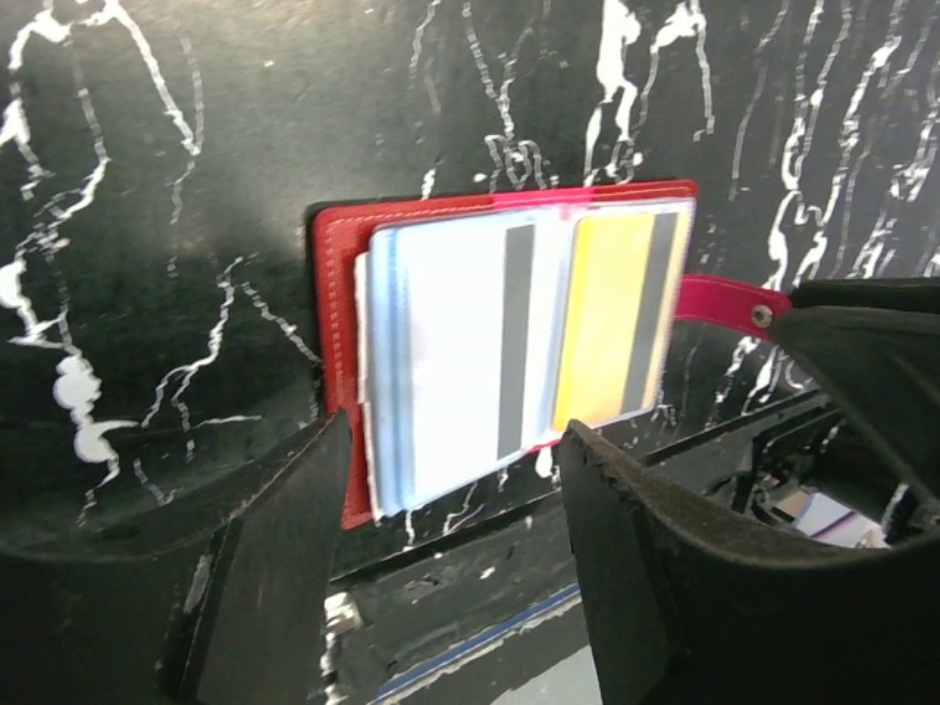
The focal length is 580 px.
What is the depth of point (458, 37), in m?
0.154
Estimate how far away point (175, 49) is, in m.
0.119
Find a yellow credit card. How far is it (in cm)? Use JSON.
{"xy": [627, 257], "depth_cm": 21.2}
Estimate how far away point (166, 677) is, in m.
0.065
